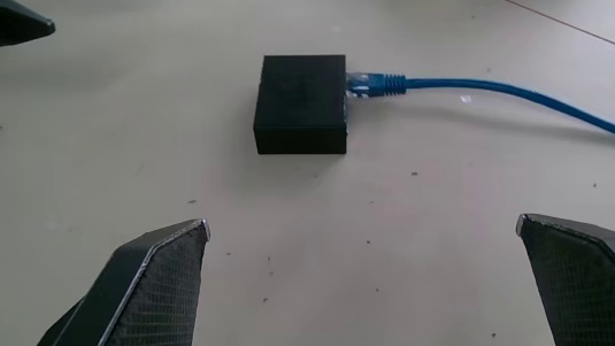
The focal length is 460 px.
From the viewpoint of this photo, the small black box @ x=300, y=107 is 21.2 cm away.
The width across the small black box @ x=300, y=107 works out to 4.1 cm.
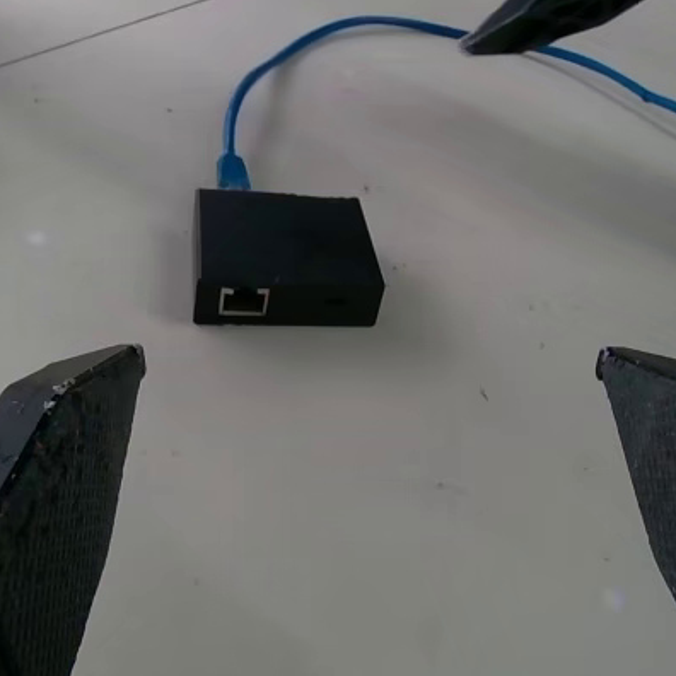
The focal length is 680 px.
From the viewpoint of this photo, the small black box @ x=282, y=260 is 18.5 cm away.
